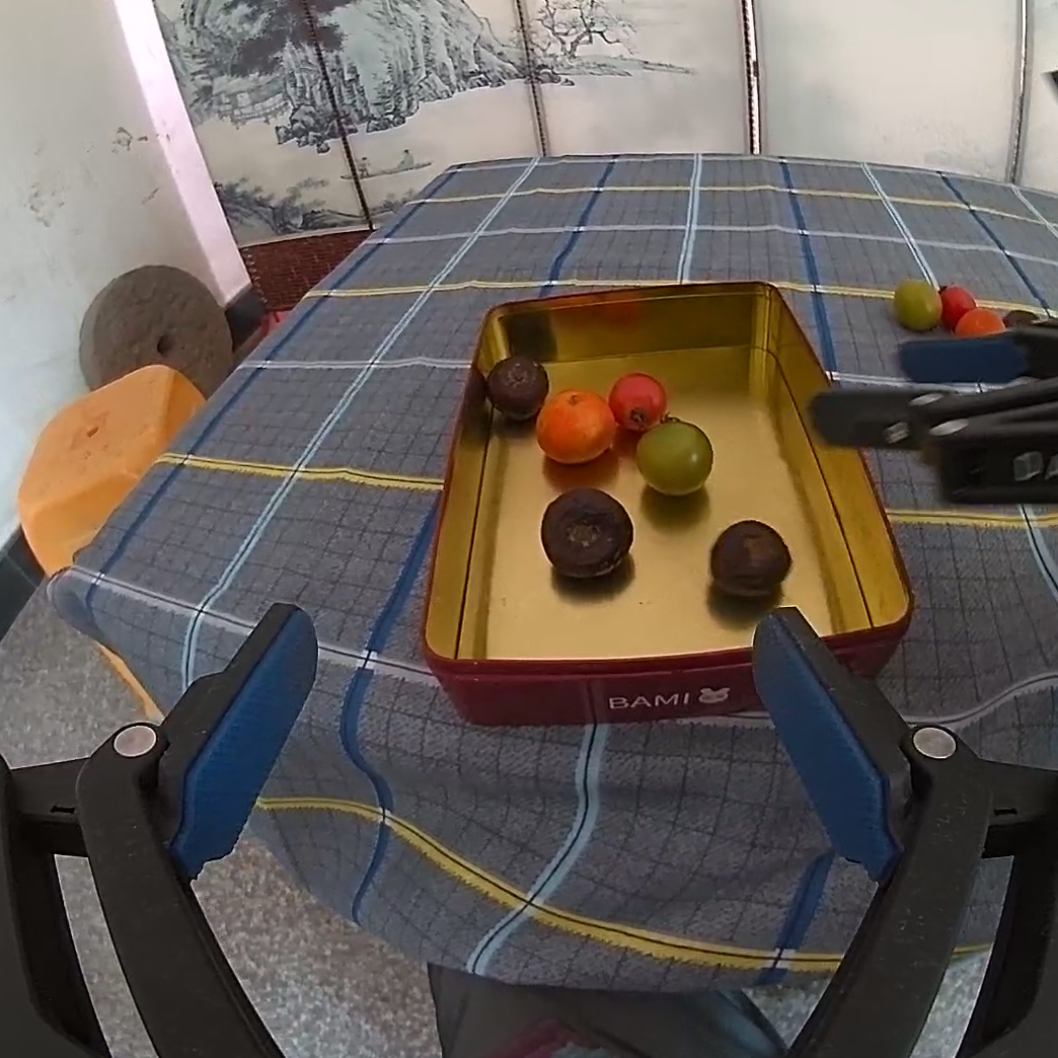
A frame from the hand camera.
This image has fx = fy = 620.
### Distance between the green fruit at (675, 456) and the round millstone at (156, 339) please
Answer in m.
1.58 metres.

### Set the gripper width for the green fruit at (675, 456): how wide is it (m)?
0.04 metres.

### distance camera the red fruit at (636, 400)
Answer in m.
0.32 metres.

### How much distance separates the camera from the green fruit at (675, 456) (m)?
0.28 metres.

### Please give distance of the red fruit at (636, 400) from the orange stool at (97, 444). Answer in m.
0.79 metres.

